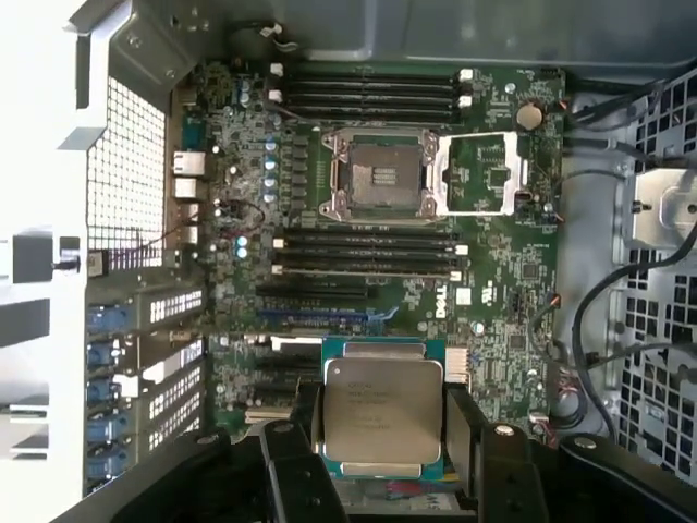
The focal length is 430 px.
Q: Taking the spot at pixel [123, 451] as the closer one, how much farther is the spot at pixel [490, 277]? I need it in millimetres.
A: 108
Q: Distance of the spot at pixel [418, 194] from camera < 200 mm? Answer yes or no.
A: No
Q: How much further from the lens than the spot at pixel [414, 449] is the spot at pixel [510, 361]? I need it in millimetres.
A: 199
